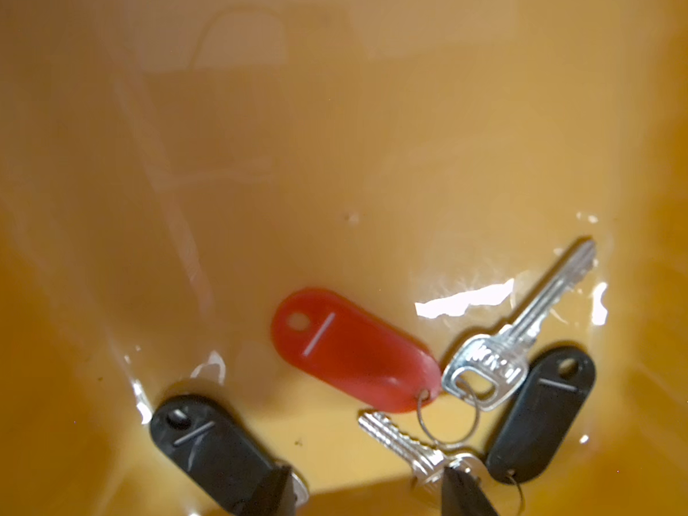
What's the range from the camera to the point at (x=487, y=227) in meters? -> 0.092
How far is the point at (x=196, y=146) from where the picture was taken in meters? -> 0.084
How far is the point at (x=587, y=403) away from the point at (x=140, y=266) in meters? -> 0.130
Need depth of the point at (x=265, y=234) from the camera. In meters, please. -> 0.091
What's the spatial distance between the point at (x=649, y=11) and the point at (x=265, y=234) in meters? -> 0.091
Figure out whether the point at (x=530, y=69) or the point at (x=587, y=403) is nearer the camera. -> point at (x=530, y=69)
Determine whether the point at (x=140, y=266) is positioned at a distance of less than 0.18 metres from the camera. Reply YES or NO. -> YES
